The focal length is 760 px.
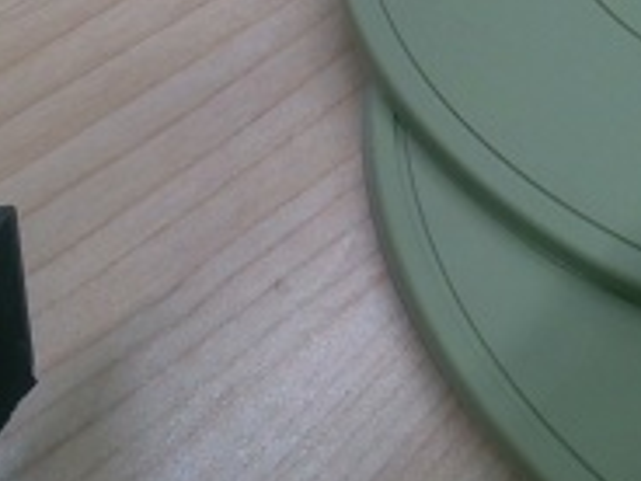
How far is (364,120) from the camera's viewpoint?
0.436 feet

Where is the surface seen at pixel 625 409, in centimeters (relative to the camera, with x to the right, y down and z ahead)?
(3.7, 2.0, 9.4)

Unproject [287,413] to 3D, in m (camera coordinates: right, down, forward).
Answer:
(-0.005, 0.025, 0.111)

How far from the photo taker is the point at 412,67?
0.12 metres

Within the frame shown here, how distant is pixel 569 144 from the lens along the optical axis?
0.352 feet

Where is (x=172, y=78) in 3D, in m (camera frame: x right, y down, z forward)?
(-0.028, -0.030, 0.137)

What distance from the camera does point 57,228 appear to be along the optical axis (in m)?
0.12

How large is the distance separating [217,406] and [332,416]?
1.7cm

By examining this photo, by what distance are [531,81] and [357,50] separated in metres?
0.04

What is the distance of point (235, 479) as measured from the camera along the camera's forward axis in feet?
0.35

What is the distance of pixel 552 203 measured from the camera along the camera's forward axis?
103mm

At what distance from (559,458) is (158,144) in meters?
0.08

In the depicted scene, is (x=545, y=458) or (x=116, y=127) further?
(x=116, y=127)

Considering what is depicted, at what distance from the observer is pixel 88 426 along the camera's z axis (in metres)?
0.11

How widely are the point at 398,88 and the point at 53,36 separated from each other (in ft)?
0.23

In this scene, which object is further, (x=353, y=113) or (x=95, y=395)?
(x=353, y=113)

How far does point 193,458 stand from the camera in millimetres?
108

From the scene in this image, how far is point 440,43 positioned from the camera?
121mm

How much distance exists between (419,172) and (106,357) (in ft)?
0.18

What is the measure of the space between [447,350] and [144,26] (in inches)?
3.31
